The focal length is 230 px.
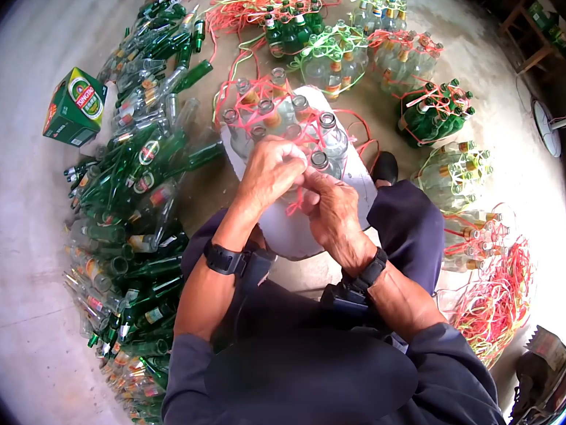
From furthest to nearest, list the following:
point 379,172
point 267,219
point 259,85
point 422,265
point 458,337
1. point 379,172
2. point 267,219
3. point 259,85
4. point 422,265
5. point 458,337

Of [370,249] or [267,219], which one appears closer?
[370,249]

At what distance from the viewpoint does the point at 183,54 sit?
890 millimetres

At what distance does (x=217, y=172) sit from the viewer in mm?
856

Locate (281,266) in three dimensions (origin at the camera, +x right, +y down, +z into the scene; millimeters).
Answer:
(-5, 193, 801)

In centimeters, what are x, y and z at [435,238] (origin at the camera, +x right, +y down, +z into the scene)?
(25.4, 4.4, 31.1)

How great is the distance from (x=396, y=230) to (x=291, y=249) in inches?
11.25

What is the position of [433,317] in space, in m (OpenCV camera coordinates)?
(0.222, 0.158, 0.253)

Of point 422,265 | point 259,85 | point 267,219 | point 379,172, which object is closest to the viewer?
point 422,265

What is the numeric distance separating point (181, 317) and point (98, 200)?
708 mm

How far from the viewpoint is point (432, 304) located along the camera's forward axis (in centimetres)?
26.0

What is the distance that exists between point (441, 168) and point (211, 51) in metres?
1.148

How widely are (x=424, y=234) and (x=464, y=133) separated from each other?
0.822m

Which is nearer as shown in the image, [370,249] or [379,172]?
[370,249]

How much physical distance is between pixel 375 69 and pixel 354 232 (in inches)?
32.67

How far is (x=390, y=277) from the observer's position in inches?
10.95

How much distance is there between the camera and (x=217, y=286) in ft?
0.980

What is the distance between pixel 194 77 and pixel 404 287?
3.693ft

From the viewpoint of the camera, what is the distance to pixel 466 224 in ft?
1.821

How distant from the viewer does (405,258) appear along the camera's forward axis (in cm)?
33.2

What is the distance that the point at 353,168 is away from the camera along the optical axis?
0.578m

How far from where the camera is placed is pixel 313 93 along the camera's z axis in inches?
23.15

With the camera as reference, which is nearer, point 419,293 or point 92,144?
point 419,293
